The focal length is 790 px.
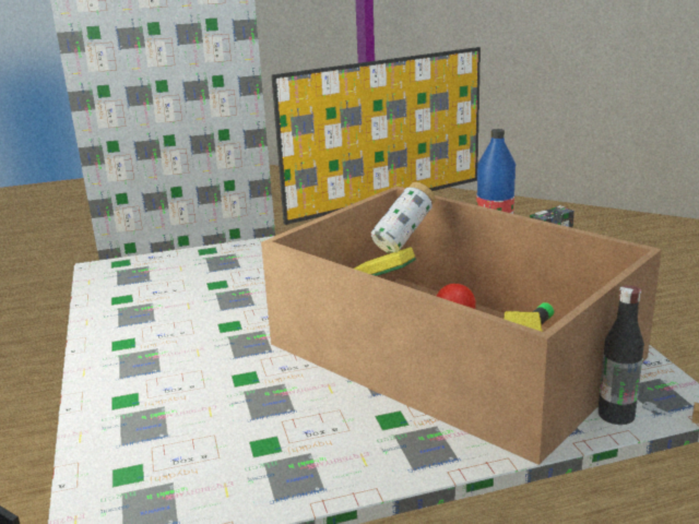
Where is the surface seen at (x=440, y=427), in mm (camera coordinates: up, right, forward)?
(-271, 150, 1293)

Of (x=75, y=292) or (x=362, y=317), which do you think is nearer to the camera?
(x=362, y=317)

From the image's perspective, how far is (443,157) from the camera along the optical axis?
79.85 inches

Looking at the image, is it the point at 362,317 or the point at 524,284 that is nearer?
the point at 362,317

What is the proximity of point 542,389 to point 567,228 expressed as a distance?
43.7cm

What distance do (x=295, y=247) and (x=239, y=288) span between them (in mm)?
326

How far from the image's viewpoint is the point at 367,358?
1.38m

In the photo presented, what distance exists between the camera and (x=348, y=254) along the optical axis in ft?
5.45

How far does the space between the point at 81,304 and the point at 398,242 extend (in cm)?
74.1

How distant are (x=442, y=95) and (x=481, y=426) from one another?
3.222 feet

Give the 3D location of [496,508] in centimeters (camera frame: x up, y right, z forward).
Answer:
(-74.5, 44.5, 238.0)

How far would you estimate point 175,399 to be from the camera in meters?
1.41

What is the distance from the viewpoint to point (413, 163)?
1987 mm

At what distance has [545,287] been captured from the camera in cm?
154.7

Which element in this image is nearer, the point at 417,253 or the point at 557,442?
the point at 557,442

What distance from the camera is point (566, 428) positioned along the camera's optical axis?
4.065 feet

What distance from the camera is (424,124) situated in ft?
6.44
